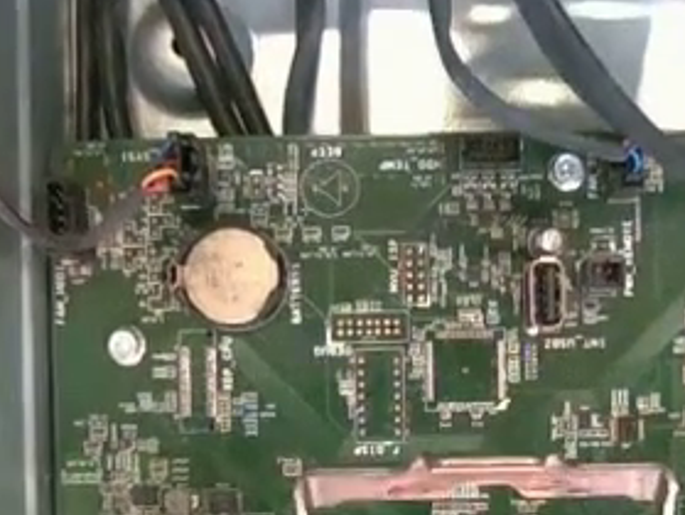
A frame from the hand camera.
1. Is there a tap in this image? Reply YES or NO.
NO
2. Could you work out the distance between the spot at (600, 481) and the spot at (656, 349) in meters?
0.031 meters
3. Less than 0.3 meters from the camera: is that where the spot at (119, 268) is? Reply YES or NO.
YES
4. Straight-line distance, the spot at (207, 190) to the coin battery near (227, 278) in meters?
0.021 meters
